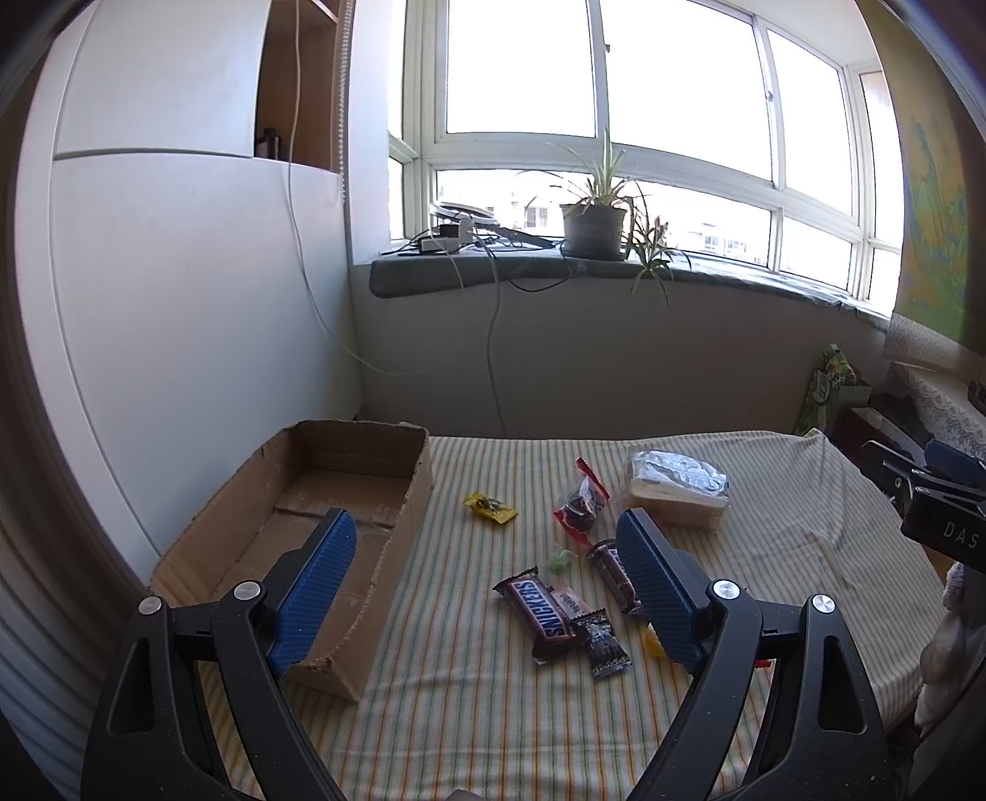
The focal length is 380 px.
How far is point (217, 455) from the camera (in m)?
0.361
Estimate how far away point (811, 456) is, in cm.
38.5
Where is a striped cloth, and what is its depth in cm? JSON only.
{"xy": [456, 707], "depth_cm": 18.3}
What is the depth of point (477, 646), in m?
0.226
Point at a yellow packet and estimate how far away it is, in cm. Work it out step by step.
Location: (487, 507)
Edge pixels: (466, 498), (512, 518)
Apparent size = sqrt((512 - 466)**2 + (518 - 498)**2) = 50 px
Actual size ~ 4.9 cm
Depth = focal length * actual size / apparent size = 380 * 4.9 / 50 = 37.2 cm
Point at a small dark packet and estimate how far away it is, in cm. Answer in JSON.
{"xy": [607, 657], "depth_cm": 20.6}
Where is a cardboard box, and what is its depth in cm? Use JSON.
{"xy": [364, 468], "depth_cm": 39.8}
